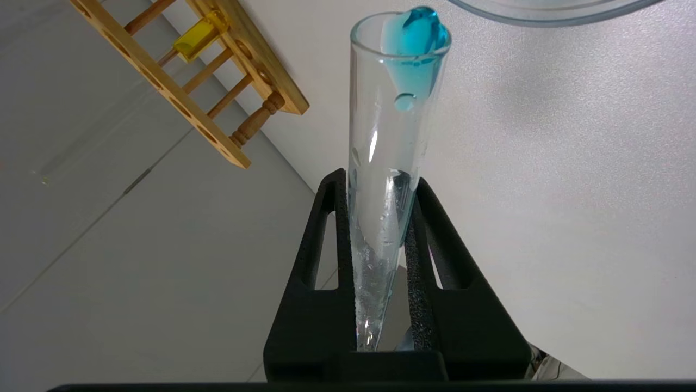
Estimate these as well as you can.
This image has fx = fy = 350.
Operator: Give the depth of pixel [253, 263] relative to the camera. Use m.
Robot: Approx. 0.628 metres.
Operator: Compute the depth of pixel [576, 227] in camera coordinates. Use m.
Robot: Approx. 0.204 metres.
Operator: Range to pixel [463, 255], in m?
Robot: Approx. 0.090 metres.
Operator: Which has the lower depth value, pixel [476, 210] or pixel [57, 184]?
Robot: Pixel [476, 210].
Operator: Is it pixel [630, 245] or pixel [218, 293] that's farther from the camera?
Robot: Pixel [218, 293].
